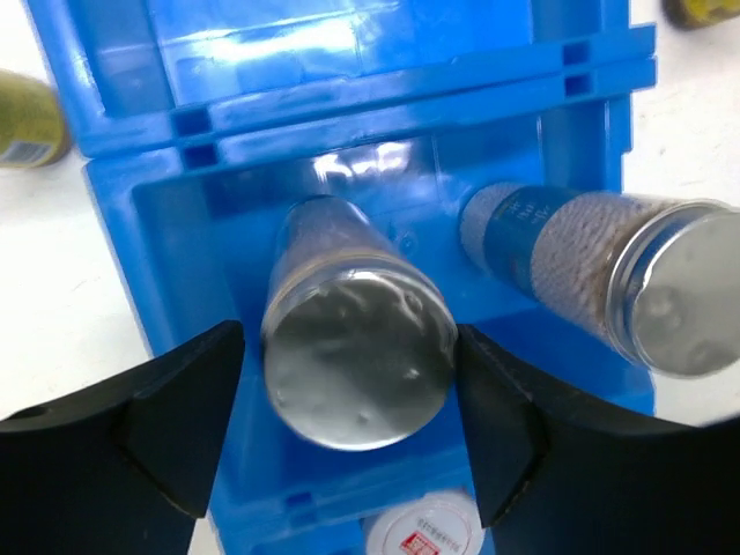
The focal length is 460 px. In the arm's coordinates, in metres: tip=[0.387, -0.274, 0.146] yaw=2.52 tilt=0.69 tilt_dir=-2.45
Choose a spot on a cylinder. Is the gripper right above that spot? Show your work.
Cylinder: pixel (361, 332)
Spot straight below the gripper: (344, 333)
Gap right in the picture ≈ 0.000 m
Gap up in the picture ≈ 0.011 m
Picture right, in the arm's axes = (cos(yaw), sin(yaw)) = (cos(2.52), sin(2.52)) = (-0.813, 0.582)
Picture up, in the arm's axes = (-sin(yaw), cos(yaw)) = (-0.582, -0.813)
Move = gap right × picture right + gap up × picture up = 0.000 × (-0.813, 0.582) + 0.011 × (-0.582, -0.813) = (-0.006, -0.009) m
New position = tip + move = (0.387, -0.274) + (-0.006, -0.009) = (0.381, -0.283) m
Distance to move = √((-0.006)² + (-0.009)²) = 0.011 m
Lined up (within 0.02 m)? 0.011 < 0.02, so yes
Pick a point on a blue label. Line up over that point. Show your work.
Blue label: pixel (517, 220)
Spot straight below the gripper: (344, 333)
Gap right in the picture ≈ 0.094 m
Gap up in the picture ≈ 0.030 m
Picture right, in the arm's axes = (cos(yaw), sin(yaw)) = (cos(2.52), sin(2.52)) = (-0.813, 0.582)
Picture up, in the arm's axes = (-sin(yaw), cos(yaw)) = (-0.582, -0.813)
Move = gap right × picture right + gap up × picture up = 0.094 × (-0.813, 0.582) + 0.030 × (-0.582, -0.813) = (-0.094, 0.030) m
New position = tip + move = (0.387, -0.274) + (-0.094, 0.030) = (0.293, -0.244) m
Distance to move = √((-0.094)² + 0.030²) = 0.099 m
Lined up to begin with (within 0.02 m)? 0.099 ≥ 0.02, so no
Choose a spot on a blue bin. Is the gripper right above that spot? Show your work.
Blue bin: pixel (216, 112)
Spot straight below the gripper: (344, 333)
Gap right in the picture ≈ -0.038 m
Gap up in the picture ≈ 0.071 m
Picture right, in the arm's axes = (cos(yaw), sin(yaw)) = (cos(2.52), sin(2.52)) = (-0.813, 0.582)
Picture up, in the arm's axes = (-sin(yaw), cos(yaw)) = (-0.582, -0.813)
Move = gap right × picture right + gap up × picture up = -0.038 × (-0.813, 0.582) + 0.071 × (-0.582, -0.813) = (-0.010, -0.080) m
New position = tip + move = (0.387, -0.274) + (-0.010, -0.080) = (0.377, -0.354) m
Distance to move = √((-0.010)² + (-0.080)²) = 0.081 m
Lined up (within 0.02 m)? 0.081 ≥ 0.02, so no
